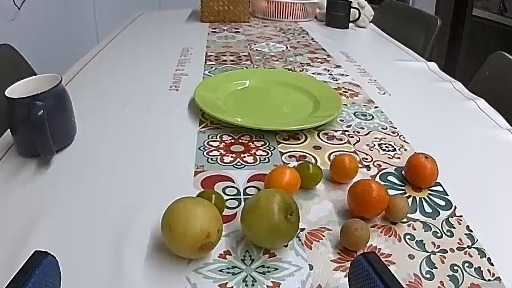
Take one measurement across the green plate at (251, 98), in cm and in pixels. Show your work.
Actual span ≈ 21.4 cm
Opposite edges: (194, 95), (341, 104)
Span in the image = √((341 − 194)² + (104 − 95)²) = 147 px
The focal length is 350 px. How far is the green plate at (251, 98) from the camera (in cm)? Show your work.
Distance = focal length × actual span / span in the image = 350 × 21.4 / 147 = 51.0 cm
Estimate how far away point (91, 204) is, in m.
0.334
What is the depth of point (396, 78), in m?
0.631
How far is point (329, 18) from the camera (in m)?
1.013
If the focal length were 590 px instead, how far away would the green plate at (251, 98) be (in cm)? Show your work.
Distance = focal length × actual span / span in the image = 590 × 21.4 / 147 = 85.9 cm
